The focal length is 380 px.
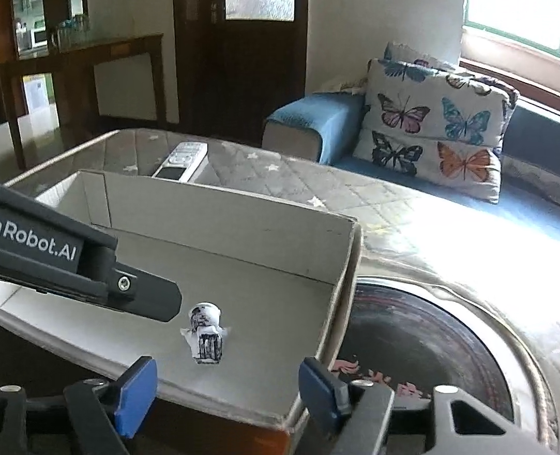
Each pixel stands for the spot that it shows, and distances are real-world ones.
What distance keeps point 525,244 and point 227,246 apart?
1.286 ft

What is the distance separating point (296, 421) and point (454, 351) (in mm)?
195

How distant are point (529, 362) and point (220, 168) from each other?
45.9 cm

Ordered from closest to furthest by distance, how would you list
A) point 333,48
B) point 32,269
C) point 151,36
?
point 32,269 < point 333,48 < point 151,36

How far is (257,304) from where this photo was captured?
30.6 centimetres

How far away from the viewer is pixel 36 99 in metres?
3.353

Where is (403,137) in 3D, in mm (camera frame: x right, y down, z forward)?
(498, -363, 1460)

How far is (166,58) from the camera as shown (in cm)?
225.0

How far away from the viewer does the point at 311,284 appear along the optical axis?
332 millimetres

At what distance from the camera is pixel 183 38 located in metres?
2.141

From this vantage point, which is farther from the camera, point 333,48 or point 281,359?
point 333,48

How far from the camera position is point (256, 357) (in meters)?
0.262

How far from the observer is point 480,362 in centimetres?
27.8

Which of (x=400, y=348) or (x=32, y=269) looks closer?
(x=32, y=269)

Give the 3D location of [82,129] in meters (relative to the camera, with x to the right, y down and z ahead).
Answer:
(-1.497, -0.805, 2.652)

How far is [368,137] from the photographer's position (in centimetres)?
150.9

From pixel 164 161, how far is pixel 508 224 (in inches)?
20.35

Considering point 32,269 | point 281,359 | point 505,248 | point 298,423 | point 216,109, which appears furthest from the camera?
point 216,109

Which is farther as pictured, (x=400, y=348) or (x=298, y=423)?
(x=400, y=348)

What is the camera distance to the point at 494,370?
27.0cm

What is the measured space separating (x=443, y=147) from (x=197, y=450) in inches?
57.88

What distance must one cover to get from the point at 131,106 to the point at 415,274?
8.652ft

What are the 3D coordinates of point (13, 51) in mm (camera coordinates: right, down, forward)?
(-2813, -2074, 3167)
